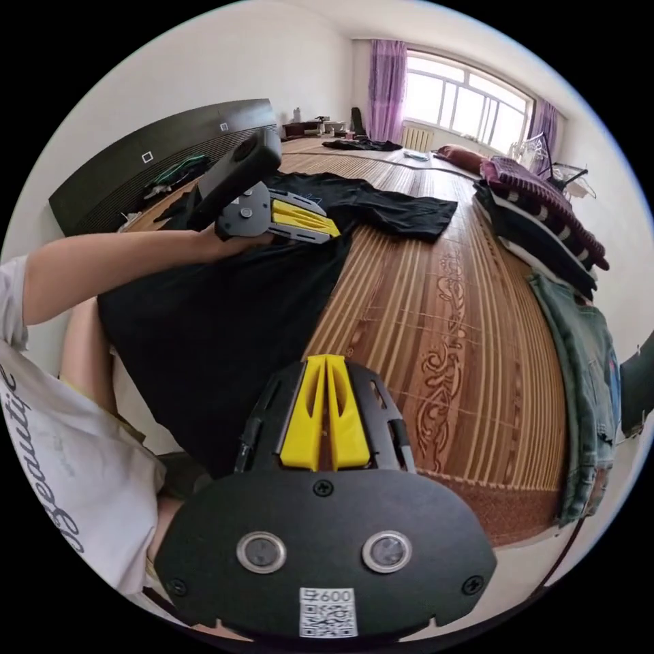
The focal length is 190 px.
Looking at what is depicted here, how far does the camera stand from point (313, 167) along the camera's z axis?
0.768 meters

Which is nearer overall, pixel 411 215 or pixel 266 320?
pixel 266 320

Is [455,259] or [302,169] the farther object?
[302,169]

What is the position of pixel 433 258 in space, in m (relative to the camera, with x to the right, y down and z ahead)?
(0.222, -0.162, 0.348)

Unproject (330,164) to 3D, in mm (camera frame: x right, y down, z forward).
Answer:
(15, -917, 784)

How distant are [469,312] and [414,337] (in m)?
0.124

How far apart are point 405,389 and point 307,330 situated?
6.67 inches

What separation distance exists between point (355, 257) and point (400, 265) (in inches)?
3.60

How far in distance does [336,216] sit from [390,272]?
246 millimetres

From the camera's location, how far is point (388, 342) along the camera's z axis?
269 millimetres

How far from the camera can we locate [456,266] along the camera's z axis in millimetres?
329

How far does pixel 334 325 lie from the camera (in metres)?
0.295

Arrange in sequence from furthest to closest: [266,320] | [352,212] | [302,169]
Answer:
[302,169] > [352,212] > [266,320]

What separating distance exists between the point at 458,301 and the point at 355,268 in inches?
7.85

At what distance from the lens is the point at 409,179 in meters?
0.657

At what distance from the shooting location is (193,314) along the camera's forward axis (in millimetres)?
338

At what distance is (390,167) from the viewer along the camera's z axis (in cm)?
75.5

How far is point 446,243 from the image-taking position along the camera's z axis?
369mm

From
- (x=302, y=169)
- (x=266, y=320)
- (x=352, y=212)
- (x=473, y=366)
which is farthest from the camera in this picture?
(x=302, y=169)

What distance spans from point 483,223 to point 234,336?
770mm

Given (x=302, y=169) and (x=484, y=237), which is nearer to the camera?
(x=484, y=237)

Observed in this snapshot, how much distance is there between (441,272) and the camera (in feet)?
1.065

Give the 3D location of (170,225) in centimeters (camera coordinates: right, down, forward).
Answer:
(-66.1, -46.1, 56.0)
